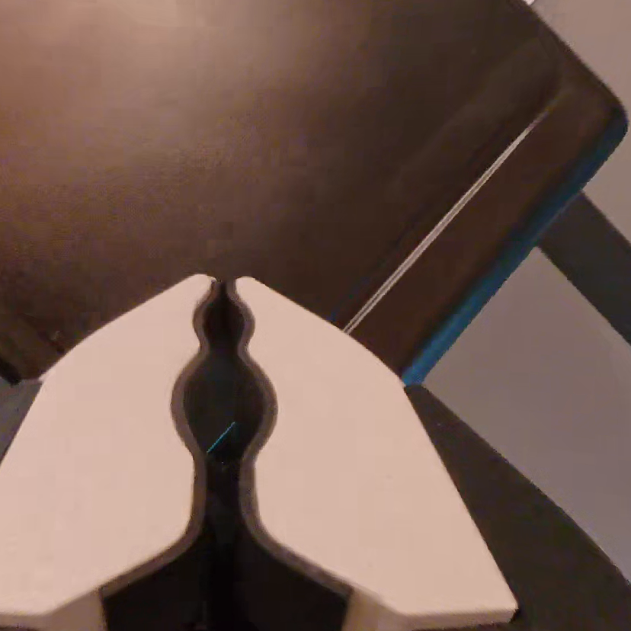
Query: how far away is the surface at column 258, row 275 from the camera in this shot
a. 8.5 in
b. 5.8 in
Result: b
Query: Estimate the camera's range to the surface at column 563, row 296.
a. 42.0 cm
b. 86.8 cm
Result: a
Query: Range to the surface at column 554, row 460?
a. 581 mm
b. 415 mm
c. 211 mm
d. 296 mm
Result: b
